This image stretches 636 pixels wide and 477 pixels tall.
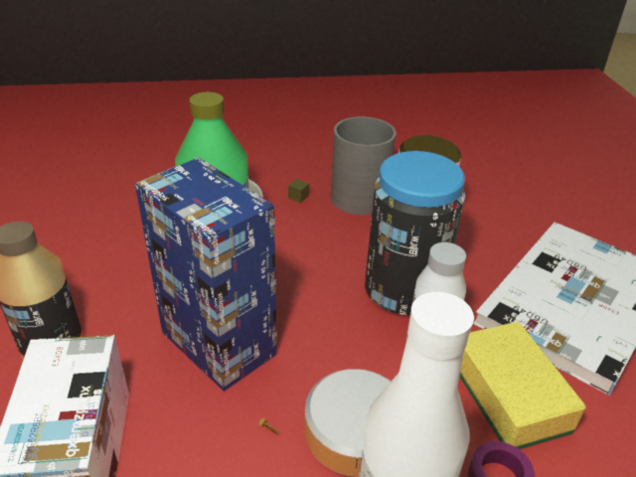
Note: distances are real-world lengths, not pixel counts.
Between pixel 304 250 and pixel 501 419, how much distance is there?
0.961ft

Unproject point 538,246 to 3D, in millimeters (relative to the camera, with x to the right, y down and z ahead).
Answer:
(250, 10, 691)

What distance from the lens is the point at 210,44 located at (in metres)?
1.029

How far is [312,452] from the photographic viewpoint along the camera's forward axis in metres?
0.488

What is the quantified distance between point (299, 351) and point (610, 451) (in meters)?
0.279

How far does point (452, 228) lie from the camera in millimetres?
562

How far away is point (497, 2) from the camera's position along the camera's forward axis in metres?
1.055

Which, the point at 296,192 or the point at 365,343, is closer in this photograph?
the point at 365,343

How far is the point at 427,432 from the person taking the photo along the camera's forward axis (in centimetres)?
32.4

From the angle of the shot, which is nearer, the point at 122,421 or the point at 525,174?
the point at 122,421

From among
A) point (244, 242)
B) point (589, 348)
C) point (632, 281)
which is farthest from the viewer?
point (632, 281)

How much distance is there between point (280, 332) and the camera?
59.8cm

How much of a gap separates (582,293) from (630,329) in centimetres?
5.8

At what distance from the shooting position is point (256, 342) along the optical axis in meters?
0.540

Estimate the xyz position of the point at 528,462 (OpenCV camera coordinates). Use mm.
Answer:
(163, 174, 472)

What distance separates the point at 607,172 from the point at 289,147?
0.453 m

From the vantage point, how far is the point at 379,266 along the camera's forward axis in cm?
59.7
